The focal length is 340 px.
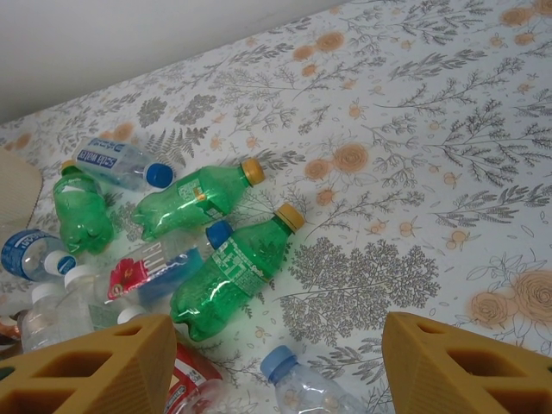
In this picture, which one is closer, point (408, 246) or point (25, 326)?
point (408, 246)

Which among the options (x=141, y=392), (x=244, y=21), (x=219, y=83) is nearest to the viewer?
(x=141, y=392)

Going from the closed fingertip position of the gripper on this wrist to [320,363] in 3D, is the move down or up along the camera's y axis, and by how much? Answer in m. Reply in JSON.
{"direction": "down", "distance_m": 0.111}

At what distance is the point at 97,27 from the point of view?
0.589 metres

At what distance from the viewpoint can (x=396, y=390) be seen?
86mm

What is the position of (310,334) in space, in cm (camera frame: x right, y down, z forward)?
(3.2, 12.3, 32.7)

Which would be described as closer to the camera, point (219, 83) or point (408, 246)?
point (408, 246)

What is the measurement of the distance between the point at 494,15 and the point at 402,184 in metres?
0.249

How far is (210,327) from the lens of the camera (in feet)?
1.073

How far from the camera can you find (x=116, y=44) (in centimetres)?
61.9

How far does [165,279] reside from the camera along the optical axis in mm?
366

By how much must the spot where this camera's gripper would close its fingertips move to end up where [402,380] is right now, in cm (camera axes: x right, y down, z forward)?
(3.0, 0.8, -1.2)

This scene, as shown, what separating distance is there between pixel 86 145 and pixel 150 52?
255 mm

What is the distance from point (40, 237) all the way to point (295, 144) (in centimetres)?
35.9

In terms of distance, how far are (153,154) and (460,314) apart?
0.444m

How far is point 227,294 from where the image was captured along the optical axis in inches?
12.61

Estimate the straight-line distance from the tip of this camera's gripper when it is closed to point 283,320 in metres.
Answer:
0.261

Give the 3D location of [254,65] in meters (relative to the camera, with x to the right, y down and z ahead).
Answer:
(-0.035, -0.217, 0.520)

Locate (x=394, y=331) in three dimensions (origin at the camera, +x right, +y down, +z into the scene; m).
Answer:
(0.030, 0.032, 0.086)

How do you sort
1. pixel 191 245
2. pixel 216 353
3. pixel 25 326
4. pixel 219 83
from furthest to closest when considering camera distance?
pixel 219 83, pixel 25 326, pixel 191 245, pixel 216 353

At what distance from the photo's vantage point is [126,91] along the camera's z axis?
61.0 centimetres

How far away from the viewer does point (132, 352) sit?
7.0 cm

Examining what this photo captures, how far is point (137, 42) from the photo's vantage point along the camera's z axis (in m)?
0.617

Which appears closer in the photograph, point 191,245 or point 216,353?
point 216,353

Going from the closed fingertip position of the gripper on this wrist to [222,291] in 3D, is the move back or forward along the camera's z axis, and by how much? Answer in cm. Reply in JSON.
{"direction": "forward", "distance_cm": 22.6}

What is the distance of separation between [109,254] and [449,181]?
429 mm

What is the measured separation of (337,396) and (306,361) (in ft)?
0.129
